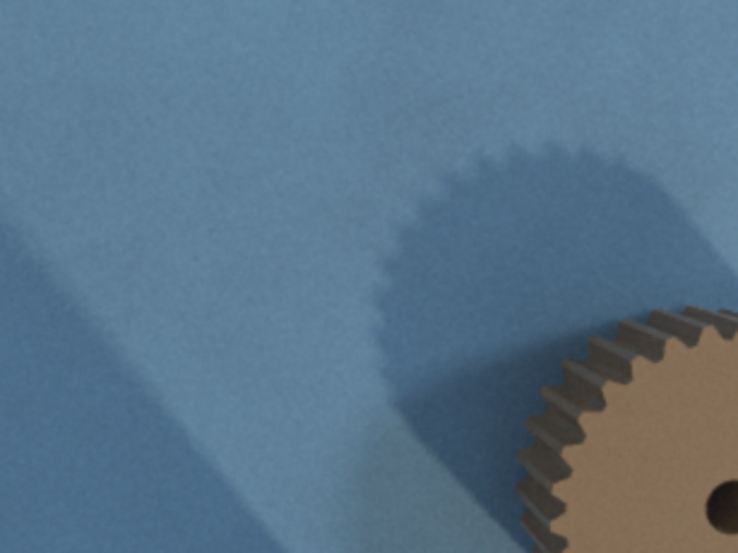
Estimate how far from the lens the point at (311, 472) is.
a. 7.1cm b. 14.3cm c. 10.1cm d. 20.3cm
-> b
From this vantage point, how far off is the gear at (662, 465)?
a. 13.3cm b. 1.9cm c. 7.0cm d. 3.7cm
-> a
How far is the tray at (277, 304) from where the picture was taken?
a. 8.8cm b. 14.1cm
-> b
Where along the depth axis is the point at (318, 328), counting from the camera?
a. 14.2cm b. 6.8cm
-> a
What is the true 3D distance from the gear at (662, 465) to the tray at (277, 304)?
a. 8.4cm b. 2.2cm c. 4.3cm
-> c
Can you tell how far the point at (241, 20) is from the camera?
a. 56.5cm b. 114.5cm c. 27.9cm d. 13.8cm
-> d
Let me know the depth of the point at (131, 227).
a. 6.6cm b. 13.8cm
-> b
